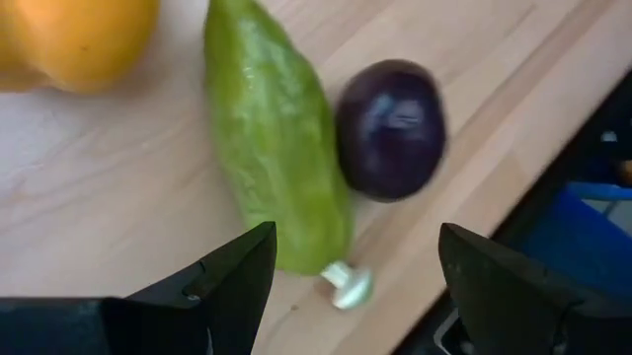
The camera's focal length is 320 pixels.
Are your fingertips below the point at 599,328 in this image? no
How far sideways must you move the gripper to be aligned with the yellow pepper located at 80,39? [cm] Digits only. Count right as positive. -7
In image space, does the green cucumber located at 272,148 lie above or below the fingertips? above
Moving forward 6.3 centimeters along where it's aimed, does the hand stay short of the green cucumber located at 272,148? no
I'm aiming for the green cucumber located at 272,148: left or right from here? left
